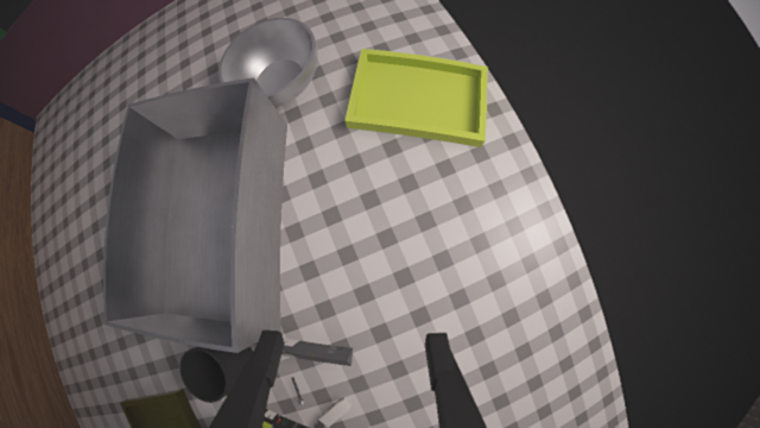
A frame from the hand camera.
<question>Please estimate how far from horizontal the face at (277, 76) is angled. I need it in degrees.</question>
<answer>0 degrees</answer>
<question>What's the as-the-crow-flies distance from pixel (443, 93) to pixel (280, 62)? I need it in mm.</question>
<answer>212 mm</answer>
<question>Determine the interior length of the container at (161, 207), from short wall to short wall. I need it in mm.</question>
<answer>227 mm</answer>
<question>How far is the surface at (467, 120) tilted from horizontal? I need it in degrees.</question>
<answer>0 degrees</answer>
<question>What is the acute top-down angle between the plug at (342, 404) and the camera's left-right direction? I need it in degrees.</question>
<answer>46 degrees</answer>
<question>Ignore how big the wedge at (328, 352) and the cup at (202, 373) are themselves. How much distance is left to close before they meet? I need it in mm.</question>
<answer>26 mm</answer>
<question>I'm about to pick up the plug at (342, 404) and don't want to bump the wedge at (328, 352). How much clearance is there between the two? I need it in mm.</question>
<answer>37 mm</answer>
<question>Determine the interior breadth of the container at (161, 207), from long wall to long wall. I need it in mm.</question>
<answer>156 mm</answer>
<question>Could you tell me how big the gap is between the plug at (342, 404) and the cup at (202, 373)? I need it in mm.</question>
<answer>90 mm</answer>
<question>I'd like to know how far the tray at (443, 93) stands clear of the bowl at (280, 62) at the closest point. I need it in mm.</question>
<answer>46 mm</answer>
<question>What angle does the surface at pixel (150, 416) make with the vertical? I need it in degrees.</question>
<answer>90 degrees</answer>
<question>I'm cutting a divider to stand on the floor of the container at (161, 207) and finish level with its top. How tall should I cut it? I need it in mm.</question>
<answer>103 mm</answer>
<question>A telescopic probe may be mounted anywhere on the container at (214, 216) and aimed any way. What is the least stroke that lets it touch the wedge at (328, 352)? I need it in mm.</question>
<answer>8 mm</answer>
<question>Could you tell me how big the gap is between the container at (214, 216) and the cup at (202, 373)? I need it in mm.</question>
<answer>12 mm</answer>
